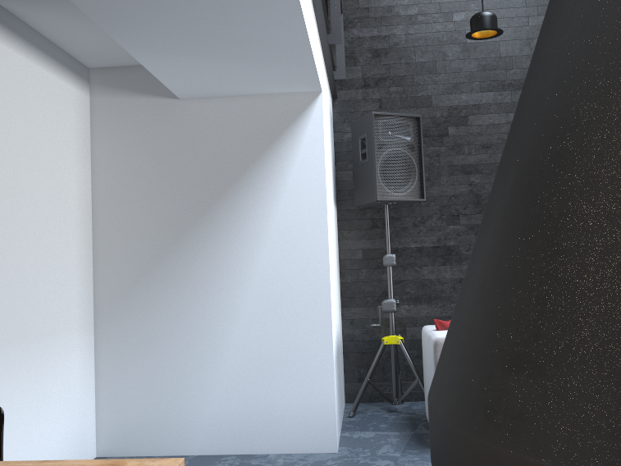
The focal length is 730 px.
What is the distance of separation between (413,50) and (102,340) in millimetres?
3503

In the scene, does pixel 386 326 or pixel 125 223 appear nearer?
pixel 125 223

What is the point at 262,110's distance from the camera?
15.1 feet

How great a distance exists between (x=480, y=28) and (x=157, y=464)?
3.27 m

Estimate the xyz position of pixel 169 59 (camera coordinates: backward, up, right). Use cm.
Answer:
(-377, 91, -74)

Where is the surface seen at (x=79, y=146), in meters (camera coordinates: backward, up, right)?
(-4.49, 0.54, -1.44)

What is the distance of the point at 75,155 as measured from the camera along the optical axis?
4.42 m

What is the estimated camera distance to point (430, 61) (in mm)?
6162

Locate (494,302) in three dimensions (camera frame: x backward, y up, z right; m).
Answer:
(-0.85, -0.08, 0.21)

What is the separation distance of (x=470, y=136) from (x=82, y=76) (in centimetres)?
319

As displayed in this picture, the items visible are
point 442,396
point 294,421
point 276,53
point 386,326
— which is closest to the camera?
point 442,396

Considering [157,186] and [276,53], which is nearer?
[276,53]

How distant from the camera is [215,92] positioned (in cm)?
450

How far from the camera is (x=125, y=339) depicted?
4.61m

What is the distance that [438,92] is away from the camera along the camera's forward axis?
6.14 metres

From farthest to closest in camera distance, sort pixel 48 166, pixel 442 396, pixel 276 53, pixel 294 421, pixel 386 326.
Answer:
pixel 386 326 → pixel 294 421 → pixel 48 166 → pixel 276 53 → pixel 442 396

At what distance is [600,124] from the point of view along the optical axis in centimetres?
77

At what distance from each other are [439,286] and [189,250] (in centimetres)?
237

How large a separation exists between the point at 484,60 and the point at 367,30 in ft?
3.34

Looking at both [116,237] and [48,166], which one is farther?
[116,237]

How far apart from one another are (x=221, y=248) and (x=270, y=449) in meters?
1.27

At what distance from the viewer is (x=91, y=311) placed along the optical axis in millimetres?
4598

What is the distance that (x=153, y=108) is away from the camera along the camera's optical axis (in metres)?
4.66
